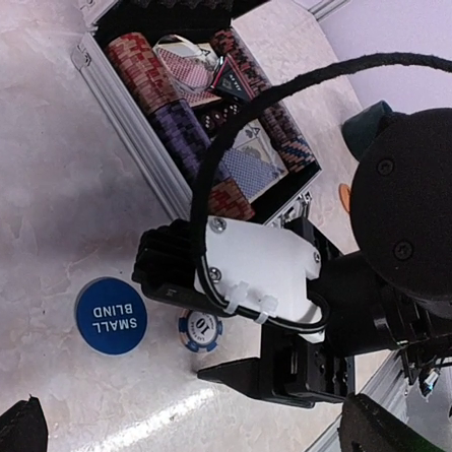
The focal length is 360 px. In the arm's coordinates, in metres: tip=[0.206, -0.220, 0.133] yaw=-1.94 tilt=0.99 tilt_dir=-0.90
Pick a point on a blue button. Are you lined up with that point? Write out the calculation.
Blue button: pixel (110, 309)
Where the gripper would land if lowered straight down: (59, 392)
Gap right in the picture ≈ 0.030 m
Gap up in the picture ≈ 0.053 m
Picture right, in the arm's axes = (cos(yaw), sin(yaw)) = (cos(-1.94), sin(-1.94)) = (-0.361, -0.933)
Picture up, in the arm's axes = (-sin(yaw), cos(yaw)) = (0.933, -0.361)
Move = gap right × picture right + gap up × picture up = 0.030 × (-0.361, -0.933) + 0.053 × (0.933, -0.361) = (0.039, -0.047) m
Goal = tip + move = (0.206, -0.220) + (0.039, -0.047) = (0.245, -0.267) m
Distance to move = √(0.039² + (-0.047)²) = 0.061 m
Lined up (within 0.02 m)? 0.061 ≥ 0.02, so no
